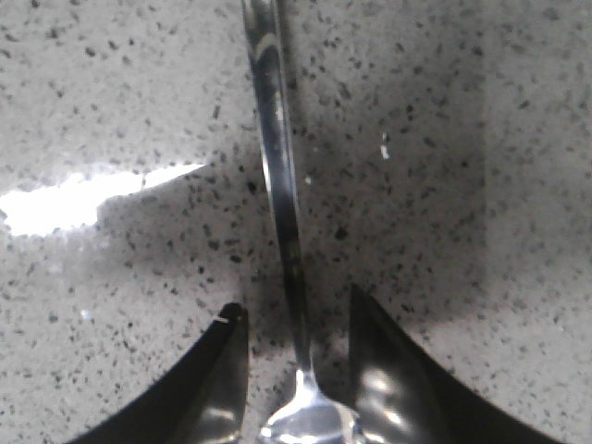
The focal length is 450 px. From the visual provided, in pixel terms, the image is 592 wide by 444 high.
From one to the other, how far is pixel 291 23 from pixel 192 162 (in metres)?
0.04

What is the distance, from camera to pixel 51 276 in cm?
12.2

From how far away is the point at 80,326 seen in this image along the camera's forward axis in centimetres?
12.8

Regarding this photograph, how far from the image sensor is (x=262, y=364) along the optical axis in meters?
0.14

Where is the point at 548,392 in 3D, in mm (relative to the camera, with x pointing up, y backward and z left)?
(-58, -146, -81)

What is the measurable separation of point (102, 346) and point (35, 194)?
4.6 centimetres

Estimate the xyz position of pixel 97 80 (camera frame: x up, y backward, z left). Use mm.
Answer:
(31, -107, 46)

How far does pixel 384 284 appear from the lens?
0.13 meters

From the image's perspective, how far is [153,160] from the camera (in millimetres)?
114

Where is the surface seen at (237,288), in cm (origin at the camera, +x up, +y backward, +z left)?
(-2.1, -12.7, 1.6)

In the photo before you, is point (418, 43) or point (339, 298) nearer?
point (418, 43)

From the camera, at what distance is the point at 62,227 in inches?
4.64

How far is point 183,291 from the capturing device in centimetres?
12.6

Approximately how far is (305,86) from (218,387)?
0.228ft

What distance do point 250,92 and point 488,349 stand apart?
10.3 centimetres

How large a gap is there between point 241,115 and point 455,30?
0.05 metres

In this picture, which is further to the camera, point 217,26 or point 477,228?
point 477,228

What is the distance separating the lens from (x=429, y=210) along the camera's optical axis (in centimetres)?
12.3

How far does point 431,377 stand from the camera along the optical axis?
7.7 centimetres

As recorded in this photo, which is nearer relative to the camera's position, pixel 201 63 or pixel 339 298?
pixel 201 63

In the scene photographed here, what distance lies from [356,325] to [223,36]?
73mm
